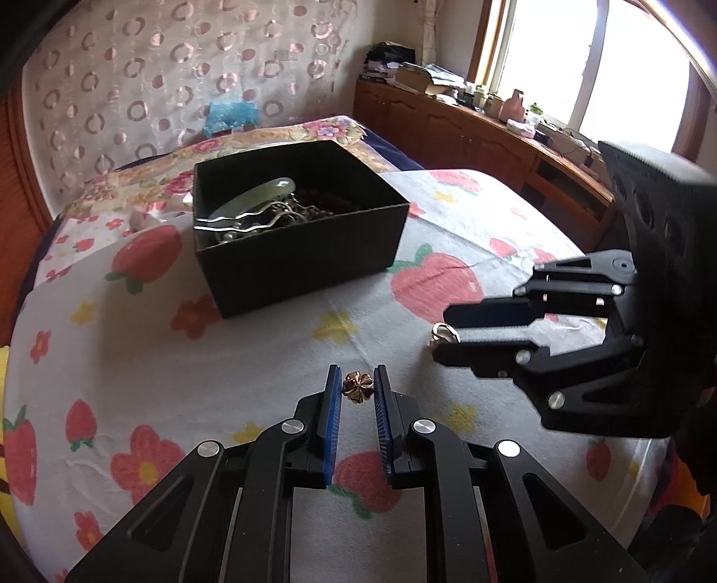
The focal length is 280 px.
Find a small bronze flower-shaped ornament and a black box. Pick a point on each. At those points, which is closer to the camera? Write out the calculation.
Small bronze flower-shaped ornament: pixel (357, 387), depth ≈ 11.7 cm
Black box: pixel (287, 251), depth ≈ 14.5 cm
Compare the depths: 11.7 < 14.5
Answer: small bronze flower-shaped ornament
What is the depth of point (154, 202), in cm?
67.2
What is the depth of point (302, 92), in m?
1.52
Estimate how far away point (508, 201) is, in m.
0.33
